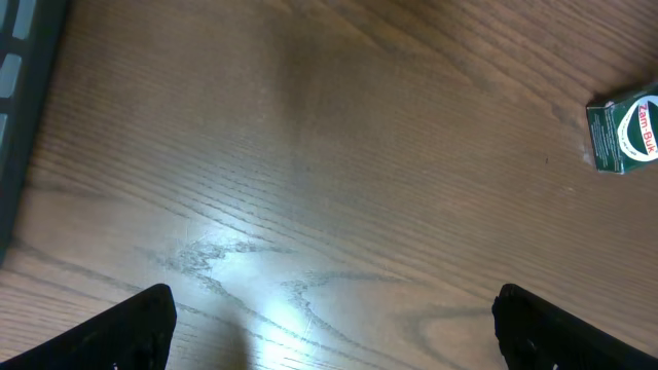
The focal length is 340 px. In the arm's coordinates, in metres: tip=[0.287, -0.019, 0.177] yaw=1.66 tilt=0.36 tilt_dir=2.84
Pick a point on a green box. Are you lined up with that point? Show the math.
Green box: at (620, 116)
Going straight down, the gripper lands at: (297, 199)
Offset right in the picture ≈ 0.278 m
Offset up in the picture ≈ 0.073 m
Picture right, in the arm's axes = (cos(yaw), sin(yaw)) = (cos(1.66), sin(1.66)) = (-0.089, 0.996)
Picture up, in the arm's axes = (-sin(yaw), cos(yaw)) = (-0.996, -0.089)
Move = offset right * picture right + offset up * picture up = 0.278 * (-0.089, 0.996) + 0.073 * (-0.996, -0.089) = (-0.097, 0.270) m
New position = tip + move = (0.287, -0.019) + (-0.097, 0.270) = (0.190, 0.251) m
Length of the move = sqrt((-0.097)^2 + 0.270^2) = 0.287 m
Lined up (within 0.02 m)? 0.287 >= 0.02, so no
